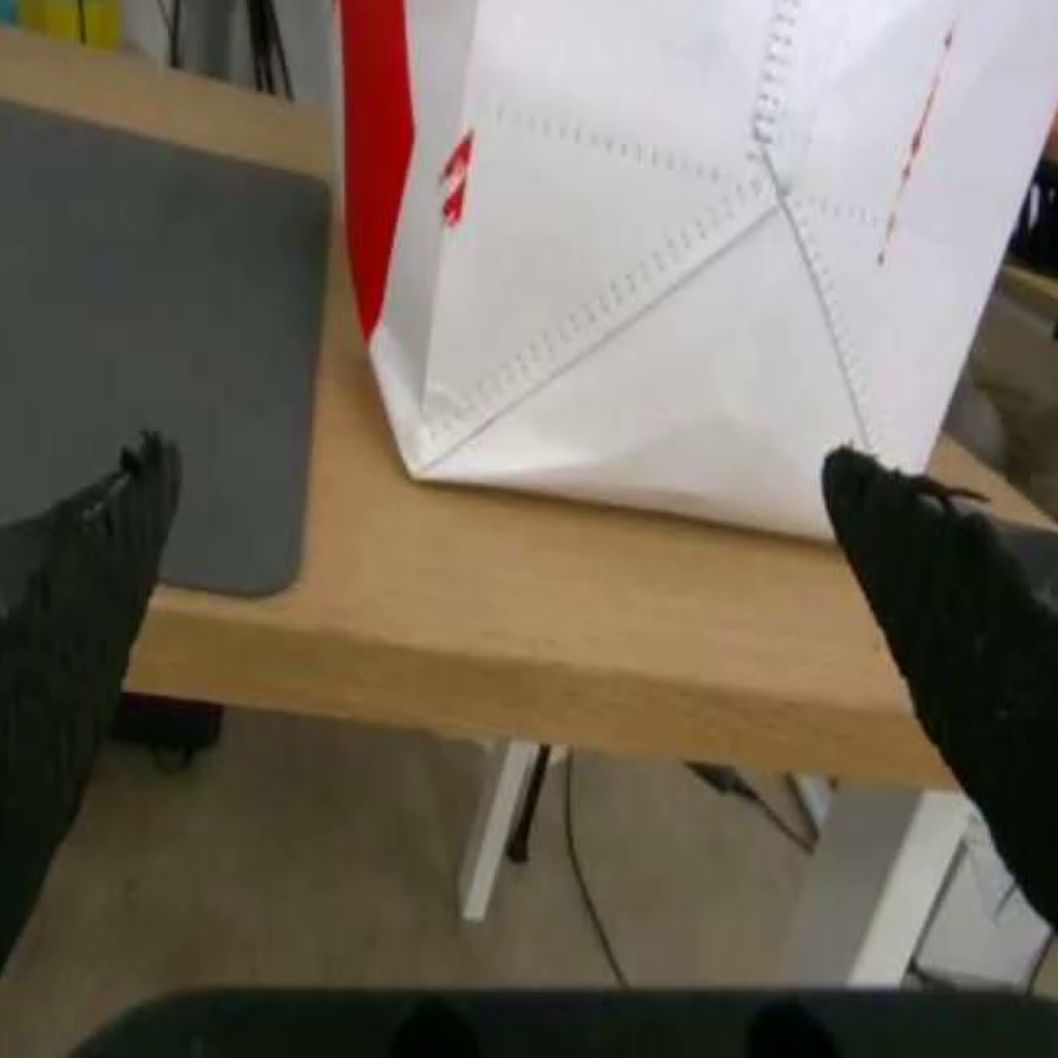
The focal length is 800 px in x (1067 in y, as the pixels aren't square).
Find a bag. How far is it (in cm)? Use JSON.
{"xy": [671, 211], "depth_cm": 24.5}
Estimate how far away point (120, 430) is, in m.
0.253
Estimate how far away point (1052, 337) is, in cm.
101.1
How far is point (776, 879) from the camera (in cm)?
127.6
